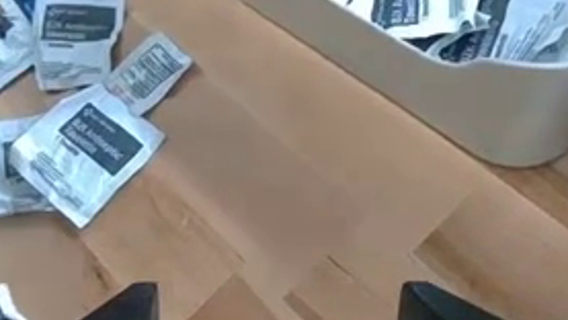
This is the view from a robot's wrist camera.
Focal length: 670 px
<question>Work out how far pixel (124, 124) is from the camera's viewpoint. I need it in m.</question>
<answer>Around 0.301 m</answer>
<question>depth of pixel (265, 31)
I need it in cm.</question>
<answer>Around 31.2 cm</answer>
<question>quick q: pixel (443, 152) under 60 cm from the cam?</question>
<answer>Yes</answer>
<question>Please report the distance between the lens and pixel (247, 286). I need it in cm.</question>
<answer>Around 25.9 cm</answer>
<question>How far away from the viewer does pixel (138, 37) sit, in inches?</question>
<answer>Around 12.9 in</answer>
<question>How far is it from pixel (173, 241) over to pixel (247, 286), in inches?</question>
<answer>Around 1.5 in</answer>
